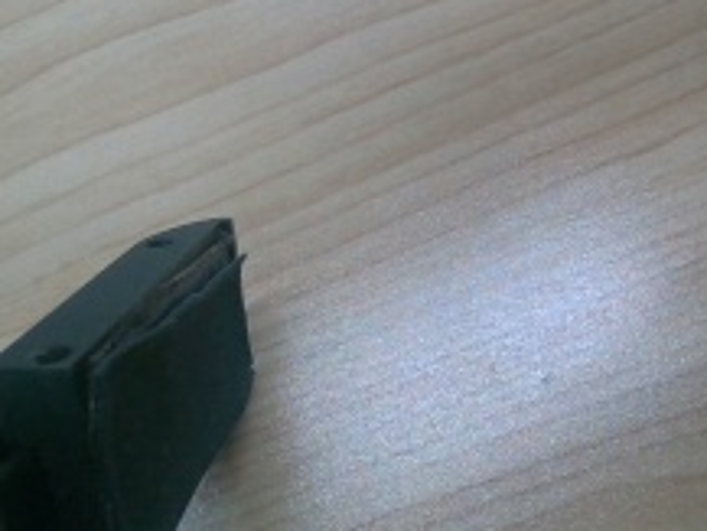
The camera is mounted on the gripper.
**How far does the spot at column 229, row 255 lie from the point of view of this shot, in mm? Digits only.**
98

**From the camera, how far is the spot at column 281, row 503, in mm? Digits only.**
107

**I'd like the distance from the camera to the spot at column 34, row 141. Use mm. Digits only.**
142

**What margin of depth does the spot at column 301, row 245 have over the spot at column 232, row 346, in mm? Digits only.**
29

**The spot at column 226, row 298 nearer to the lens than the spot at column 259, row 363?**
Yes.

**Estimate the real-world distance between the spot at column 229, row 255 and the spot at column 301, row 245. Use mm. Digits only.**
29

